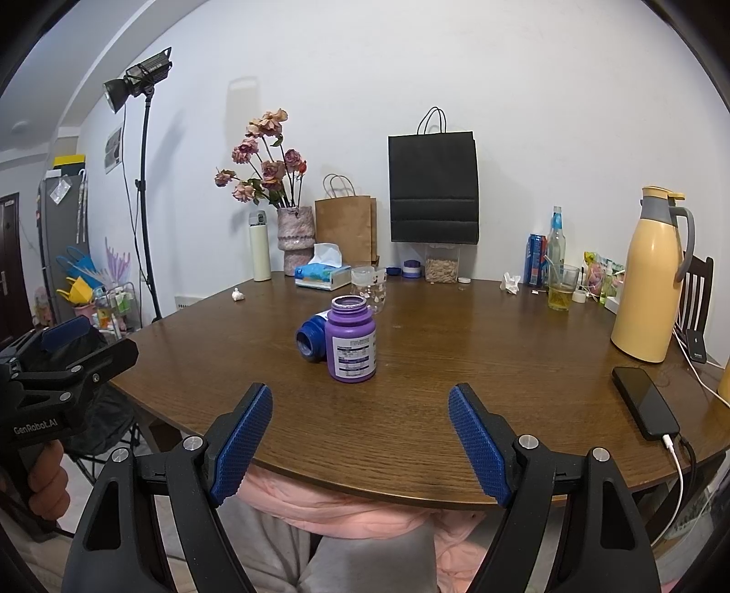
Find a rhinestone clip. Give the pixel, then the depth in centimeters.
No rhinestone clip in view, so I can't say.
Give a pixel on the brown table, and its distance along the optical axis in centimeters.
[456, 365], 36.3 cm
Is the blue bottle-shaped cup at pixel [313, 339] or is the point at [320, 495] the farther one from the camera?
The blue bottle-shaped cup at pixel [313, 339]
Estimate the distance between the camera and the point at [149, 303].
Around 143.9 cm
